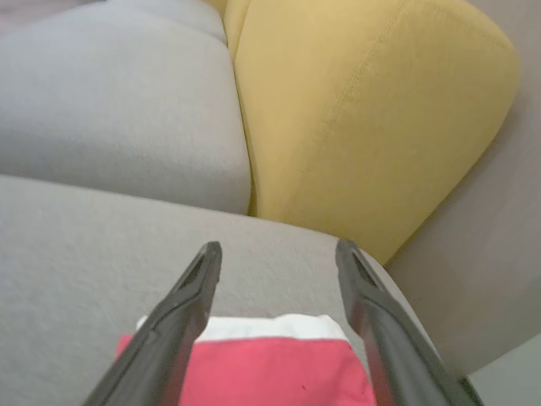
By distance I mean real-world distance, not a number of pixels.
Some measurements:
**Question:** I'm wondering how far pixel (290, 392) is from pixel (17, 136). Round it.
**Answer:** Roughly 19 inches.

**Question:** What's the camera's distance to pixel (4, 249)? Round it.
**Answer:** Close to 9 inches.

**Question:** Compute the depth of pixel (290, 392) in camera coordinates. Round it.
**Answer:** About 7 inches.

